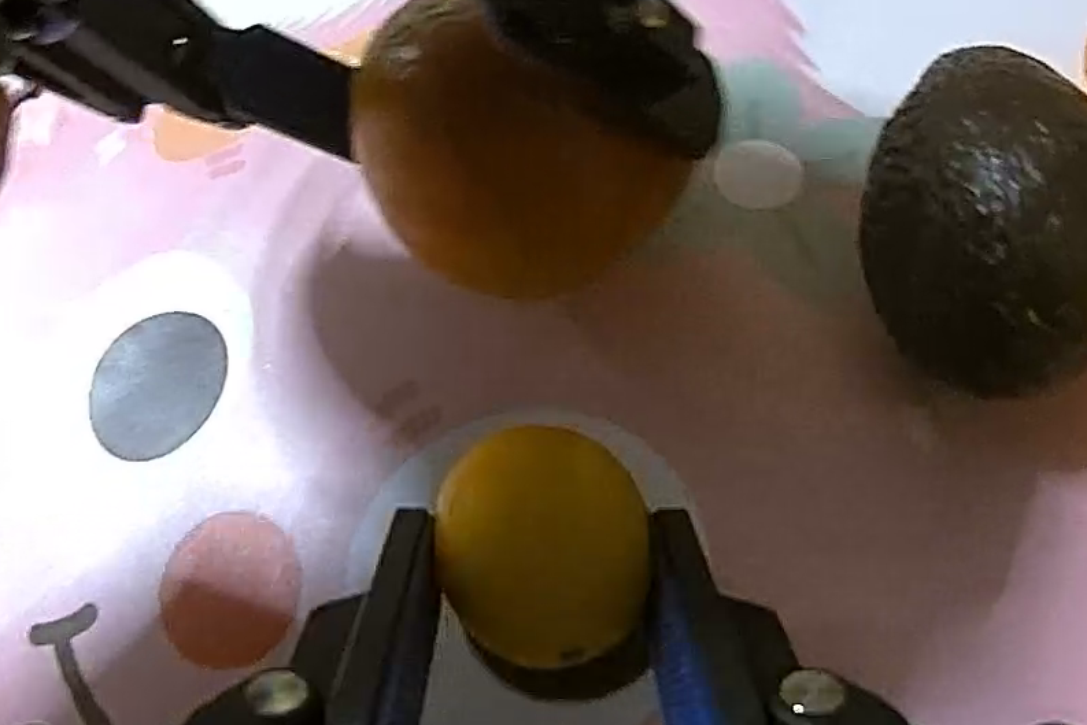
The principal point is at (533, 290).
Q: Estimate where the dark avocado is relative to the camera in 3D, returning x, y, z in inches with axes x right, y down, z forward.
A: (2.8, -0.6, 4.5)
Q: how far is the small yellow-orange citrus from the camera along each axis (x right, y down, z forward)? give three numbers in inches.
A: (0.0, 1.2, 4.1)
